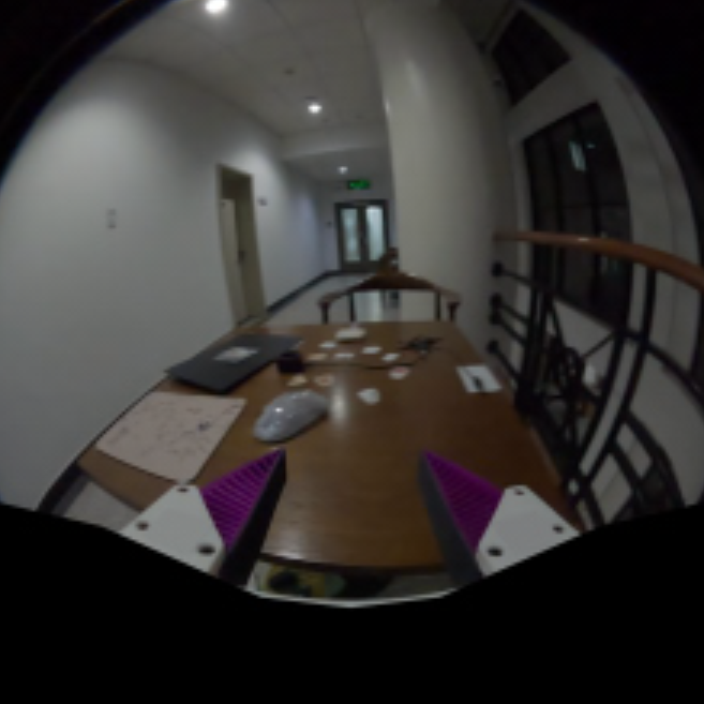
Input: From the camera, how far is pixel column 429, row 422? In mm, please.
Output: Roughly 388 mm from the viewpoint.
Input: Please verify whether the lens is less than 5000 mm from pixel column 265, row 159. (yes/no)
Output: Yes.
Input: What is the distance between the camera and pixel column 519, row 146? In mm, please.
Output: About 3624 mm.
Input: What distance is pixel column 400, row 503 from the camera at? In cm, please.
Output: 26.2 cm.
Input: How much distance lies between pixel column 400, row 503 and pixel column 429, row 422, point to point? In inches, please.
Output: approx 5.9 in
